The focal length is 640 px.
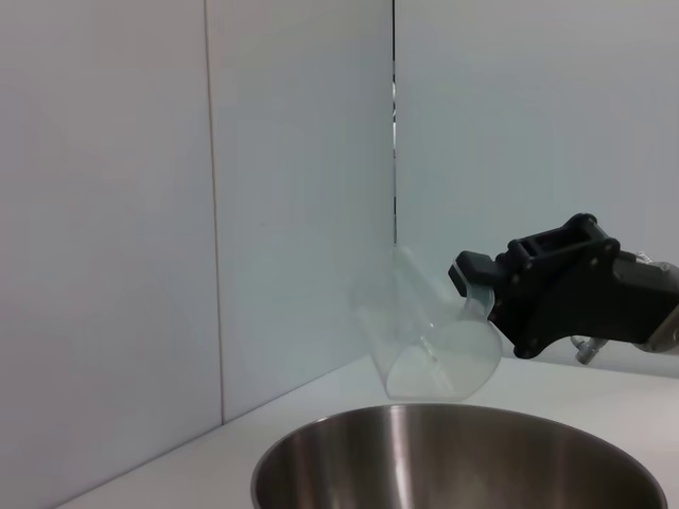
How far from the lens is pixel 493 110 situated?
34.94 inches

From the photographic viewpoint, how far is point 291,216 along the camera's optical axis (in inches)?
29.94

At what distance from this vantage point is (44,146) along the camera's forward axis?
19.27 inches

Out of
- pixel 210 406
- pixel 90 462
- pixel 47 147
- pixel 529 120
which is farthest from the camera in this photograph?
pixel 529 120

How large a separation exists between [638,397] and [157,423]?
520 millimetres

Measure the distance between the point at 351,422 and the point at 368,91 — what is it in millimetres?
568

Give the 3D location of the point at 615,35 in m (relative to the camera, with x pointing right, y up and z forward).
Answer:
(0.346, 0.271, 0.797)

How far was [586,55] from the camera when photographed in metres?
0.82

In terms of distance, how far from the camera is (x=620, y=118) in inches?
31.73

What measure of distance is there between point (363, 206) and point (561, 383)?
344mm

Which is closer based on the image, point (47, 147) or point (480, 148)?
point (47, 147)

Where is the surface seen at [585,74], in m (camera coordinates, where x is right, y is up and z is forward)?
(0.318, 0.230, 0.821)

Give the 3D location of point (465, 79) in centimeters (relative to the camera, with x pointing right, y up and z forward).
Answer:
(18.5, 24.8, 90.4)

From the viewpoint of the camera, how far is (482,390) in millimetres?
765

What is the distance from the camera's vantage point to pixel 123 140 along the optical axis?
0.55 metres

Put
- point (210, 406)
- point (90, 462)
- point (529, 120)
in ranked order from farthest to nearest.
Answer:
1. point (529, 120)
2. point (210, 406)
3. point (90, 462)

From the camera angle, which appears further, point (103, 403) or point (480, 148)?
point (480, 148)

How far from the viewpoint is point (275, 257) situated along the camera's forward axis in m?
0.74

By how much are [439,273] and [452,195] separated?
116mm

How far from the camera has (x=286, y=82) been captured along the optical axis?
73.7cm

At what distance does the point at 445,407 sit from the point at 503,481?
0.197 ft

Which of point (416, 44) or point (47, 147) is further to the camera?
point (416, 44)

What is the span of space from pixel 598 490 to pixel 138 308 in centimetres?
39.2
